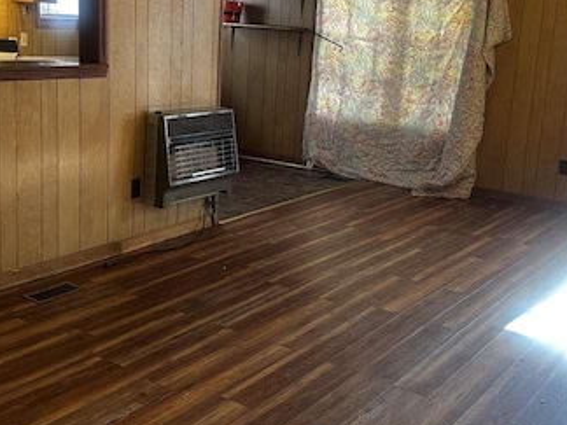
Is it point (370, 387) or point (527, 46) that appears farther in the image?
point (527, 46)

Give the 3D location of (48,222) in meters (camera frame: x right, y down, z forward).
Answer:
(-1.26, 0.05, 3.96)

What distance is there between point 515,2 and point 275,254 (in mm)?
3162

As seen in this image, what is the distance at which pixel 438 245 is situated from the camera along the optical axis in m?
5.01

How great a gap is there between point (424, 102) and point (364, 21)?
3.06 ft

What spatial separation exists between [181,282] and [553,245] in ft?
8.60

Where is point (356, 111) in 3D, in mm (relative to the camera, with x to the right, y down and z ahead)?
(666, -942, 6904)

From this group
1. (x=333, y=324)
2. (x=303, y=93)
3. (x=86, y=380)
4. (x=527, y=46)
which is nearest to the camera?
(x=86, y=380)

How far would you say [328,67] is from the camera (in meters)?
7.01

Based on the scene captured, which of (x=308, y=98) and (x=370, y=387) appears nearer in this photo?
(x=370, y=387)

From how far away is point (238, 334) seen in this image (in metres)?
3.45

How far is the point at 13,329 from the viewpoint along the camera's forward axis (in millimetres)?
3339

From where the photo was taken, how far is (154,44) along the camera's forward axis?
439 centimetres

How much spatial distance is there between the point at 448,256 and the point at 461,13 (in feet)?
8.04

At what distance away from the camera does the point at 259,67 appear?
7585mm

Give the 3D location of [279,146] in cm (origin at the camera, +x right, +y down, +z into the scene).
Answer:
(-5, -68, 760)

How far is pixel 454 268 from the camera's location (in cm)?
456

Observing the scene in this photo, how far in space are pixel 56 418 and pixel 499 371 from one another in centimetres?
180

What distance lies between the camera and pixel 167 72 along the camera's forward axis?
178 inches

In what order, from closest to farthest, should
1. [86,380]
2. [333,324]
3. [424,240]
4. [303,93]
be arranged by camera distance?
[86,380] → [333,324] → [424,240] → [303,93]

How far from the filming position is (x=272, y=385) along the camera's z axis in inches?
118

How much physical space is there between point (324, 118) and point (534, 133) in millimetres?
1882
